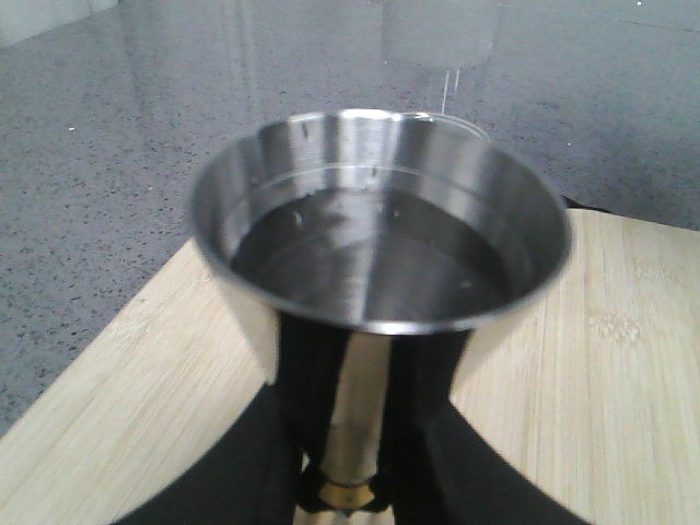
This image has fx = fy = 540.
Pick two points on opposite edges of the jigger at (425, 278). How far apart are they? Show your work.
Actual size ≈ 4.8 cm
Endpoints: (250, 346), (568, 223)
Size in pixels = √((568 − 250)² + (346 − 223)²) = 341 px
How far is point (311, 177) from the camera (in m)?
0.097
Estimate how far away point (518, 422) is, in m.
0.182
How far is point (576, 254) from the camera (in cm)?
25.5
